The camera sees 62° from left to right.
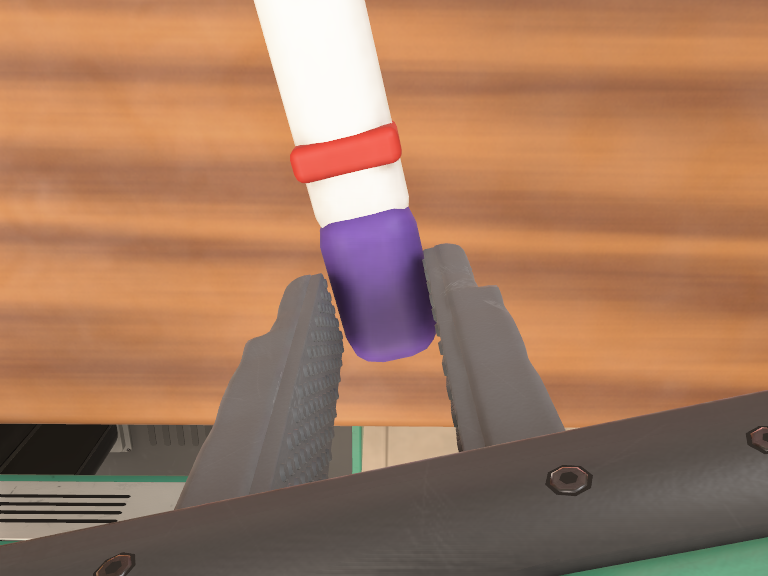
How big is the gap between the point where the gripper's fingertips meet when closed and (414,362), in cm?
20.8

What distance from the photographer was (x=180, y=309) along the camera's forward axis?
37.4 centimetres

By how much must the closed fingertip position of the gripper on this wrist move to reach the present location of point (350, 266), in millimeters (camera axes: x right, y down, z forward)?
(-9, -9, -7)

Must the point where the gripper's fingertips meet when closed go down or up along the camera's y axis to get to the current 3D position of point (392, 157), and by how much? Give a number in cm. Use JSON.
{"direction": "up", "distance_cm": 3.8}

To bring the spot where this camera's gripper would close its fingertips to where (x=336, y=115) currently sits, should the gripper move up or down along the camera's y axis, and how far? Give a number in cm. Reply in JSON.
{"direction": "up", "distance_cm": 4.8}

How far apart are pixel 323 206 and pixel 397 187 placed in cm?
2.1

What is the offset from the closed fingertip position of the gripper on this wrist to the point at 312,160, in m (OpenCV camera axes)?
(-0.018, -0.037, -0.017)

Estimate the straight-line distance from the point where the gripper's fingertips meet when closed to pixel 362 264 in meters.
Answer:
0.01

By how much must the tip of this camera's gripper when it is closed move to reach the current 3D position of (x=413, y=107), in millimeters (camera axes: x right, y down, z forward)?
(16, -97, 145)

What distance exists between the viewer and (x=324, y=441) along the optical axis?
13.5cm

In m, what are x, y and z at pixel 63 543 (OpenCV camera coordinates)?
(-0.039, 0.031, 0.077)

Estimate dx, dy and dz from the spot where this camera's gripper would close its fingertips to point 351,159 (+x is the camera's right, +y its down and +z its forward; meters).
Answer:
(-0.008, -0.037, -0.017)

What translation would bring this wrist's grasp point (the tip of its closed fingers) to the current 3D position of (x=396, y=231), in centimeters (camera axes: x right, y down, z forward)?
(0.4, -1.9, -1.0)

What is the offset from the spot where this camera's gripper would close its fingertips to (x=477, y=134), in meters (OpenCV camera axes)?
(0.050, -0.084, 0.151)

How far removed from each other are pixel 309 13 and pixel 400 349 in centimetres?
9.5

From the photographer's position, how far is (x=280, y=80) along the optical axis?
167mm

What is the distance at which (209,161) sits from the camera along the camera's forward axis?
34.1 centimetres

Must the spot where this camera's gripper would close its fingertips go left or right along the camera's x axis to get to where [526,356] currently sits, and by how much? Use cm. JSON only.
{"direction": "right", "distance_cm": 2.6}

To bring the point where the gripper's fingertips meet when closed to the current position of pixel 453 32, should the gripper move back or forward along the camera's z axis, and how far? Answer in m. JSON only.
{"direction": "forward", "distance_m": 0.132}
